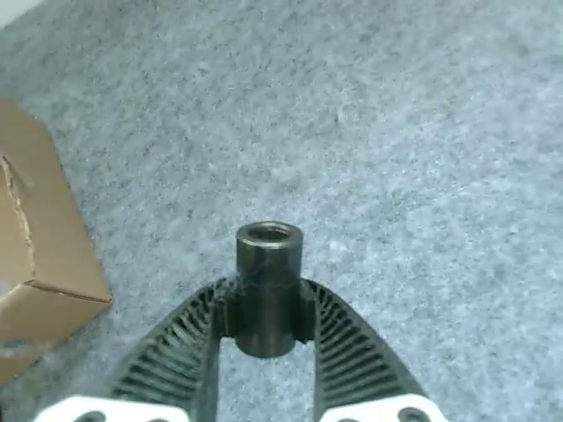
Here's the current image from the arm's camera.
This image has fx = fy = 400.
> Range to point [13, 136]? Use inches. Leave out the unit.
8.7
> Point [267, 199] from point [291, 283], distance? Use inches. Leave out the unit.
3.7
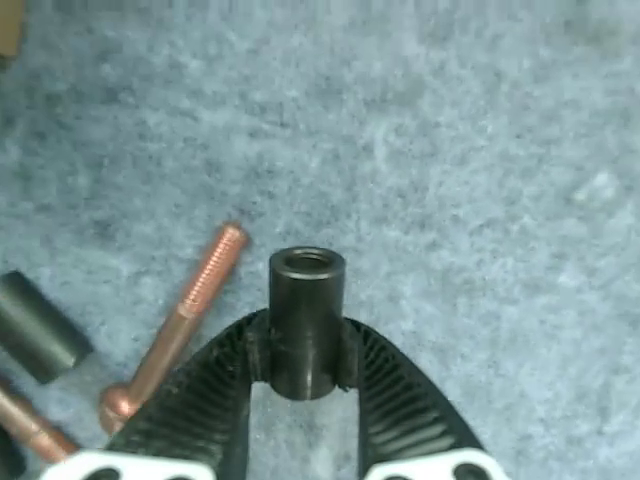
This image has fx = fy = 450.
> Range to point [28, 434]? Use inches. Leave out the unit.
5.6
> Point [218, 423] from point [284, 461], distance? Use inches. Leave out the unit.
3.1
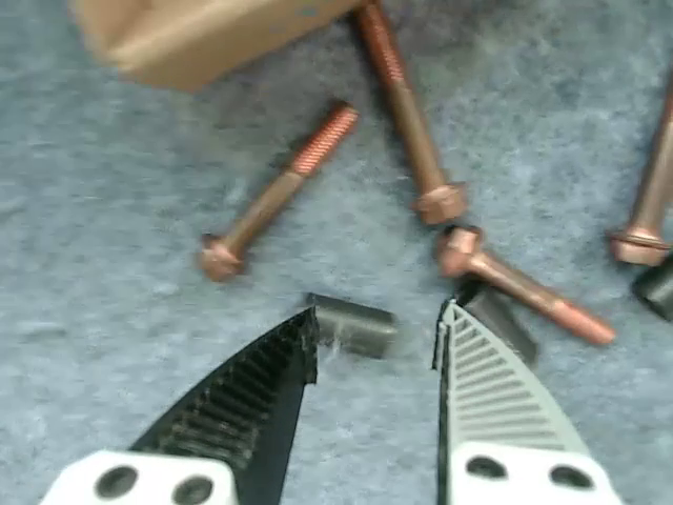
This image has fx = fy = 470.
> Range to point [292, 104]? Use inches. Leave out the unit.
6.4
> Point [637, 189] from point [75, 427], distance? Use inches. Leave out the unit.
9.1
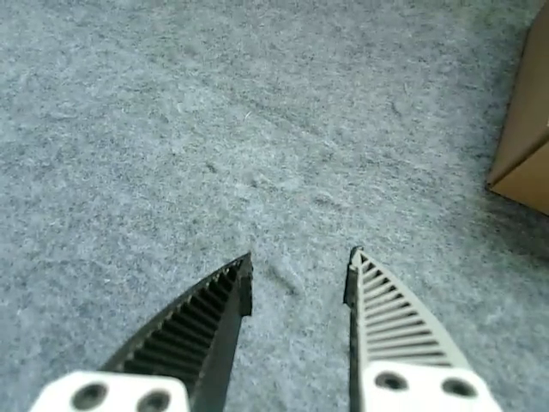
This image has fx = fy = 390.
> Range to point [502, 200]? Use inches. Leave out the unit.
7.8
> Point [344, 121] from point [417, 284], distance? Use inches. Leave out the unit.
3.8
